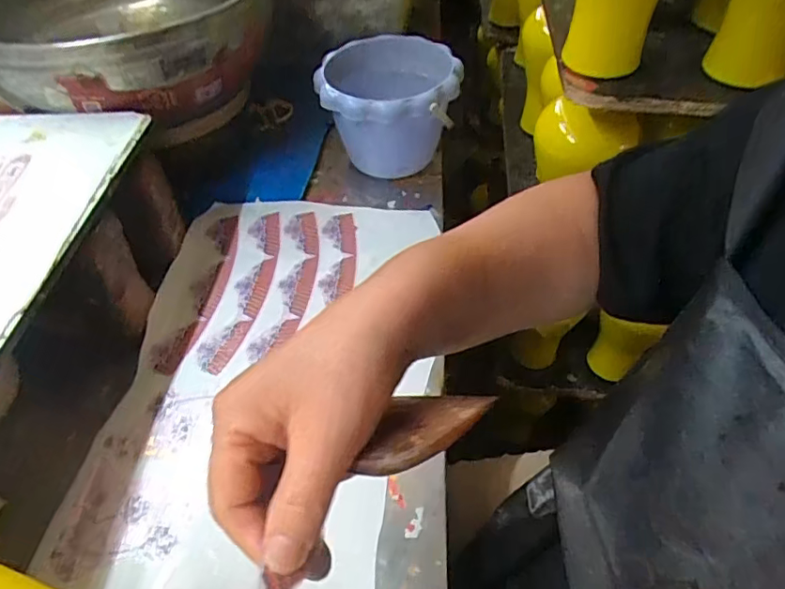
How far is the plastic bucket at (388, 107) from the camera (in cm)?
65.4
